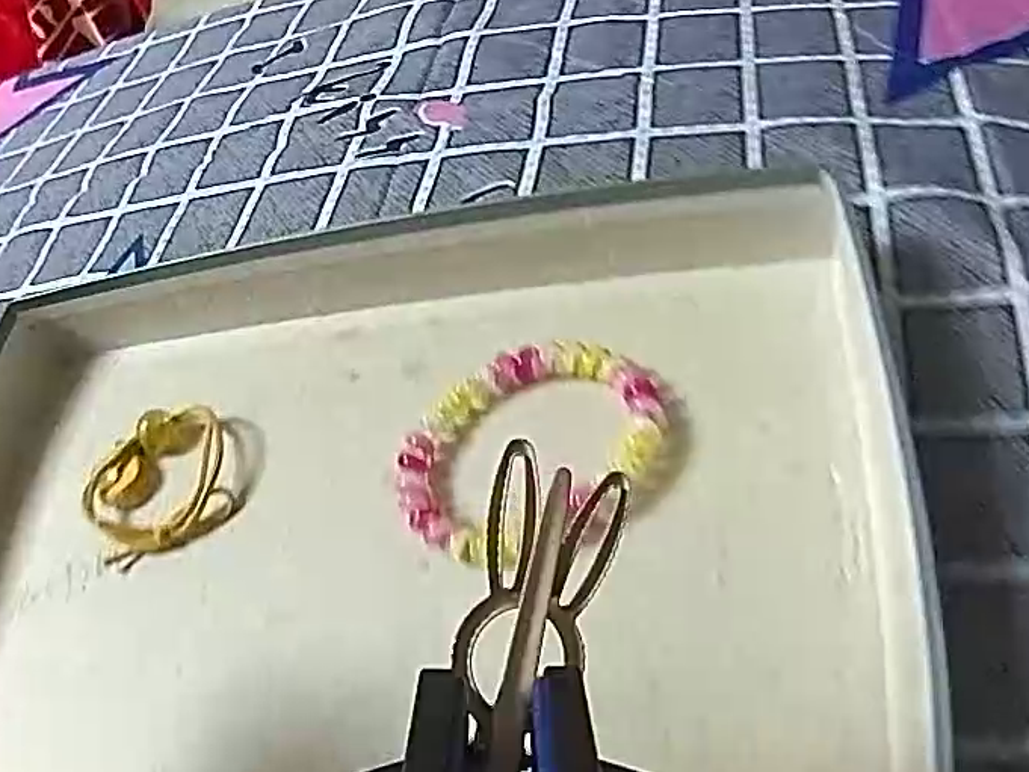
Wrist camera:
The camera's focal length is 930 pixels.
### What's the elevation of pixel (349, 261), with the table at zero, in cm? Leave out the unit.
2.2

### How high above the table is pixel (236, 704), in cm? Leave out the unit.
0.0

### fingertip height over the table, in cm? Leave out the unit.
7.8

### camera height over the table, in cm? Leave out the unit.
20.1

